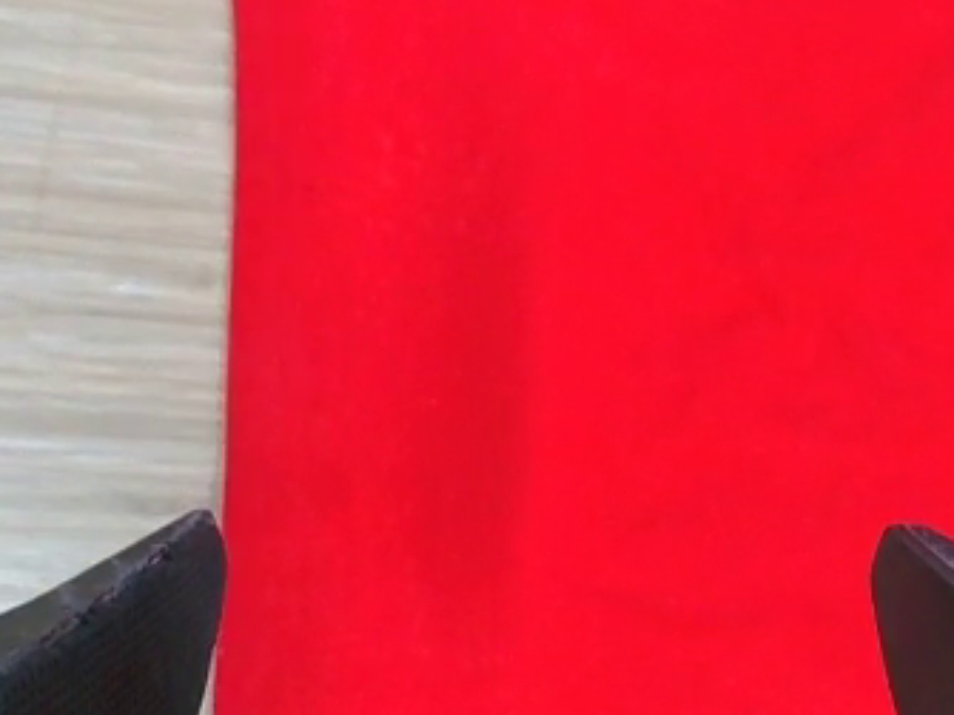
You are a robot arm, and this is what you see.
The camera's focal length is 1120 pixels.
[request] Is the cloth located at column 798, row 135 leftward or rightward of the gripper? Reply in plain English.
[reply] From what I can see, right.
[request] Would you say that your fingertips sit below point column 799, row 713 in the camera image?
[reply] No.
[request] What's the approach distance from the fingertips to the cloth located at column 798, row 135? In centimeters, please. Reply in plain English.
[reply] I'd say 22.9 centimeters.
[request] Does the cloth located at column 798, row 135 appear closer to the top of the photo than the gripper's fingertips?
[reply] Yes.
